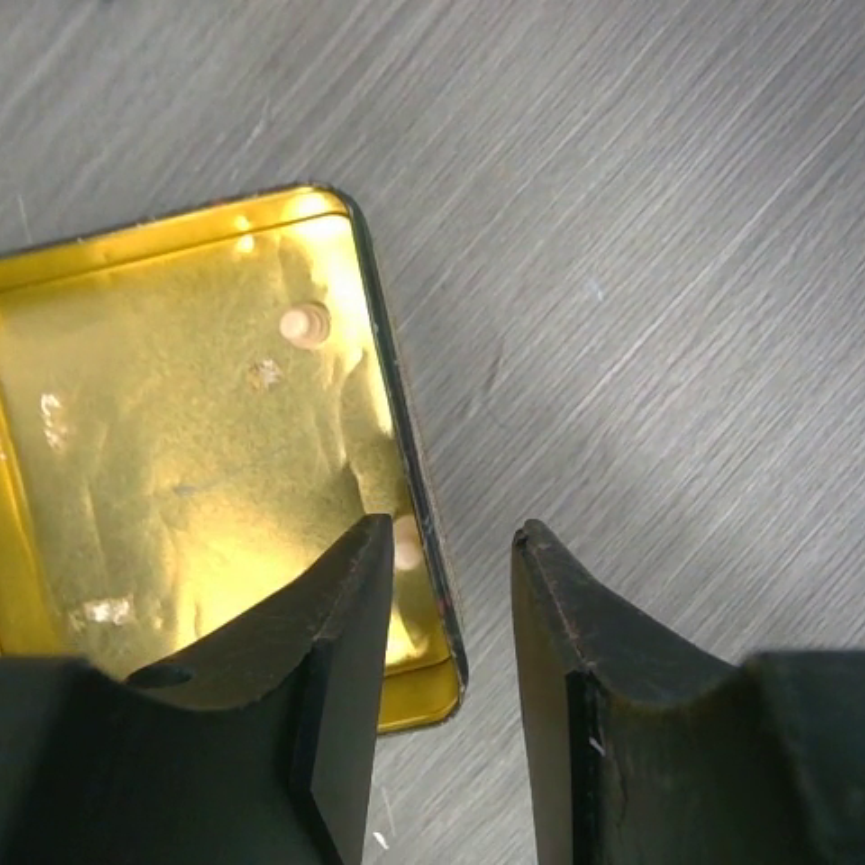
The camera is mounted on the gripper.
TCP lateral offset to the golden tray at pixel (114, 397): 12.2 cm left
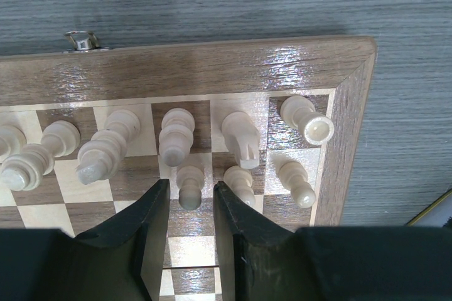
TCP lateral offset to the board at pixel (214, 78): 1.3 cm right
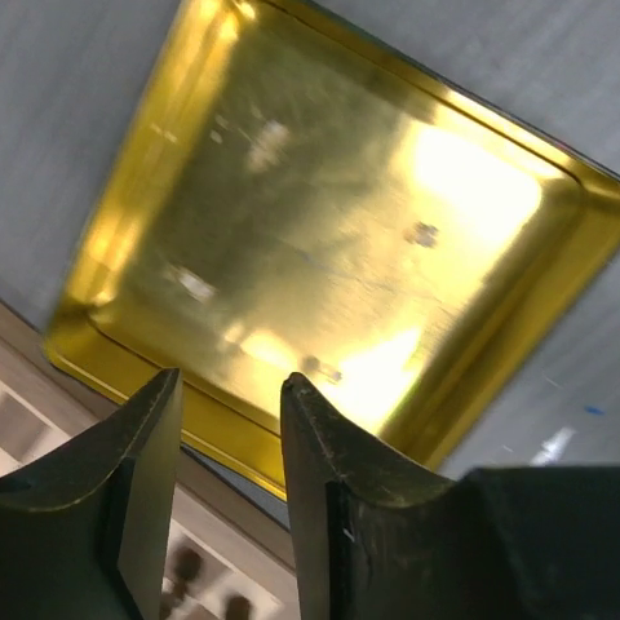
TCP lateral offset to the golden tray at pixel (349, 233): 5.2 cm right
